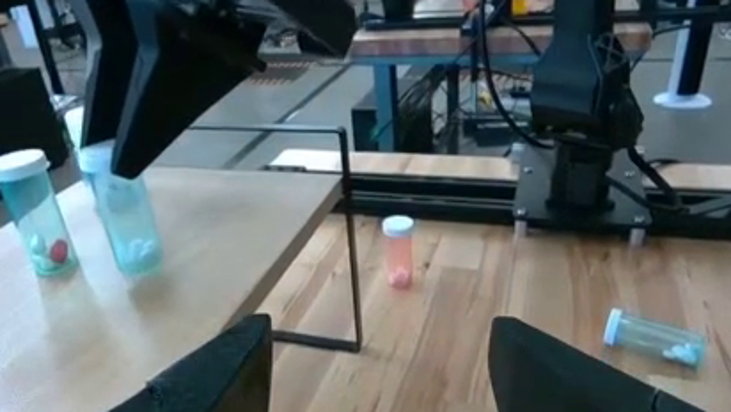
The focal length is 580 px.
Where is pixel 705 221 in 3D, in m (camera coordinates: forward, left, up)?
(0.536, -0.309, -0.014)

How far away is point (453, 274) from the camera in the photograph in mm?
524

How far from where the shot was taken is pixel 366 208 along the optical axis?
64.0cm

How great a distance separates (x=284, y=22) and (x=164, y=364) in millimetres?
148

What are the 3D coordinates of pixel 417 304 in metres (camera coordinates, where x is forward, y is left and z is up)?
(0.485, -0.044, -0.084)

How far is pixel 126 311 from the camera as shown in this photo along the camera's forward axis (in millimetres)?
257

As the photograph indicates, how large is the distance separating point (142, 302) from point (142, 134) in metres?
0.078

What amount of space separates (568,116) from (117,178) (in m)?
0.393

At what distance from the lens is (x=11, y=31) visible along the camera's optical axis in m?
3.611

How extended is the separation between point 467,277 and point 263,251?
0.868ft

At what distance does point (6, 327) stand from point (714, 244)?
1.840 ft

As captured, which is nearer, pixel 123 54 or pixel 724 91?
pixel 123 54

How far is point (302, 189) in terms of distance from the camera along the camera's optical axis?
36.5cm

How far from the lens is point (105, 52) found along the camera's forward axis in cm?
27.6

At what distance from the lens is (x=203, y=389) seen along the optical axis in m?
0.071

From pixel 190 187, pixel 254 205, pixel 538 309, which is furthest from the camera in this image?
pixel 538 309

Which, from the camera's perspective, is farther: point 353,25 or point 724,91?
point 724,91

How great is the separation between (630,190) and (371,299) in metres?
0.285

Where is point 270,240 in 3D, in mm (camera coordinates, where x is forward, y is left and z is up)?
(307, 51, -19)

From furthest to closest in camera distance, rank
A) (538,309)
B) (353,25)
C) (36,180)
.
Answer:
1. (538,309)
2. (36,180)
3. (353,25)

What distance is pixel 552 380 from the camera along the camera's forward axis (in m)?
0.082

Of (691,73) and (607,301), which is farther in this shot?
(691,73)

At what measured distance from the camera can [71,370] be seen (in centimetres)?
22.2
